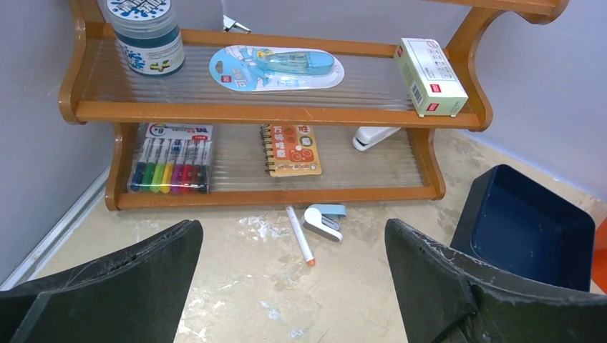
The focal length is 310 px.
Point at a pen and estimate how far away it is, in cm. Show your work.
Pixel: (291, 214)
Opposite edges: (288, 205), (312, 265)
Size in pixels = sqrt((312 - 288)^2 + (265 - 205)^2) = 65 px
Actual size ≈ 9.4 cm
Depth = focal length * actual size / size in pixels = 310 * 9.4 / 65 = 44.8 cm
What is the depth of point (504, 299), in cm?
6.1
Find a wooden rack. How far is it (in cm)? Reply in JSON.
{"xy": [106, 94], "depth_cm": 32.6}
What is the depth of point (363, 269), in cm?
45.4
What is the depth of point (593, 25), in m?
0.390
